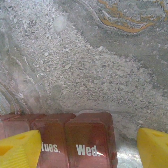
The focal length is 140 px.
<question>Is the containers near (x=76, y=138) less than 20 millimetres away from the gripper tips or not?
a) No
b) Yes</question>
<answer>b)</answer>
